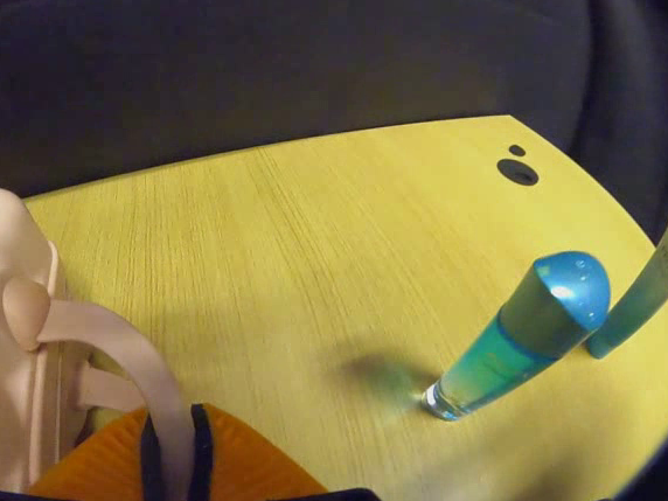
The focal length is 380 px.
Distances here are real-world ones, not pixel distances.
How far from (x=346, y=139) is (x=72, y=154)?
1.042ft

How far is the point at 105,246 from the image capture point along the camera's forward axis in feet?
0.976

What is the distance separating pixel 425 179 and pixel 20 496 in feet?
1.430

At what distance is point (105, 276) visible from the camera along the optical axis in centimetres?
27.7

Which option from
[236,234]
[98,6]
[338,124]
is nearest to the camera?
[98,6]

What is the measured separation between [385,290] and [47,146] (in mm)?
359

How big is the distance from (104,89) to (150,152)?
10.4 centimetres

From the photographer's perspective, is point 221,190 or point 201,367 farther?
point 221,190

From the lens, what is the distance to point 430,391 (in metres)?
0.246

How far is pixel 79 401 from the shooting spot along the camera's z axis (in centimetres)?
15.4

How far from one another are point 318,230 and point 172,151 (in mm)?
186

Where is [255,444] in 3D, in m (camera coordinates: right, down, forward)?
(-0.020, 0.074, 0.109)

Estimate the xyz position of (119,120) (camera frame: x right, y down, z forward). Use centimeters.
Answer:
(-19.6, -14.6, 29.6)

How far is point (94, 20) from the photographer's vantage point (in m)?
0.196

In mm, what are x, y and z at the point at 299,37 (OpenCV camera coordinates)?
(-12, -222, 302)

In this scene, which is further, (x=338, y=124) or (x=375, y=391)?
(x=338, y=124)

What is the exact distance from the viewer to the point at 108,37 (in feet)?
0.711

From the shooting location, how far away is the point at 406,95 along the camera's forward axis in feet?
1.395

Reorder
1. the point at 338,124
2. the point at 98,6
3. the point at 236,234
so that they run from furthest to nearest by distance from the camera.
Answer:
the point at 338,124 → the point at 236,234 → the point at 98,6

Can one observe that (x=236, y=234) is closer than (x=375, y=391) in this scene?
No

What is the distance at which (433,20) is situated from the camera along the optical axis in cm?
34.1

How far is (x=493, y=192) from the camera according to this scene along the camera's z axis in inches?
16.48

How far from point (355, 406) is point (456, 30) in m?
0.445
